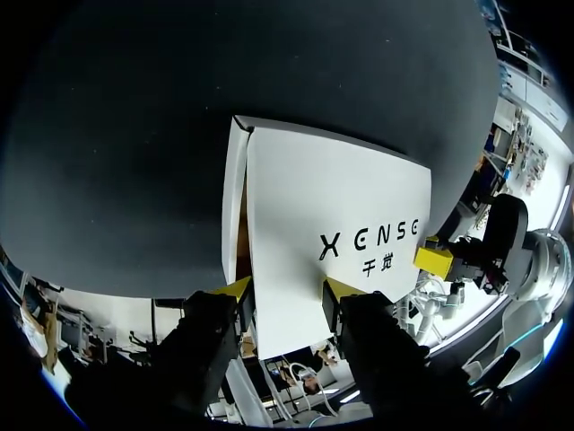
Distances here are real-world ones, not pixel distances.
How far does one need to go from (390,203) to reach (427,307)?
52.41 inches

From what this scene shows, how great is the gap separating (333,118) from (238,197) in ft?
0.307

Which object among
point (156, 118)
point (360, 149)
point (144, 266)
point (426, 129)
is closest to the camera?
point (156, 118)

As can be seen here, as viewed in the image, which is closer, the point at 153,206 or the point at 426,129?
the point at 153,206

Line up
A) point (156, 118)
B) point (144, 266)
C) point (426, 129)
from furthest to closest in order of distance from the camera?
point (426, 129) → point (144, 266) → point (156, 118)

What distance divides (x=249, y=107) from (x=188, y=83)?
0.043 meters

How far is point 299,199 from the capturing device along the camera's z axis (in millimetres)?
108

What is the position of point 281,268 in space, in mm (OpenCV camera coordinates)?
(-5, 36, 114)

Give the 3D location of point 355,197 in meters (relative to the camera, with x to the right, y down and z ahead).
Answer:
(0.047, -0.009, 0.127)

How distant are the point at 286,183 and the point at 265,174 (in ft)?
0.042

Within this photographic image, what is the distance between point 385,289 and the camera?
0.590 ft

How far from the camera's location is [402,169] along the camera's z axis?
0.477 feet

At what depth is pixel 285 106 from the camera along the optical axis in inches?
4.48

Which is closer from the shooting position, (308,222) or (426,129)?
(308,222)

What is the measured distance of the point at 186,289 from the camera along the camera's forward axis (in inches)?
7.61

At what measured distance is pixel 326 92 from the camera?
0.380 feet

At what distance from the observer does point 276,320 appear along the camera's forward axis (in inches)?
4.75

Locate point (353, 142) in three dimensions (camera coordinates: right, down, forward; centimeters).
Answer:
(4.6, -4.8, 12.2)

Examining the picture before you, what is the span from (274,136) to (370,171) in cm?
7.7

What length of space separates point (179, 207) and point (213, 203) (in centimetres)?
2.7

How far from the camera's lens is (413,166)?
15.3cm

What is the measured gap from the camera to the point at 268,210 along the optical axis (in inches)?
4.00

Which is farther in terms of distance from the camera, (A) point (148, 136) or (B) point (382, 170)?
(B) point (382, 170)
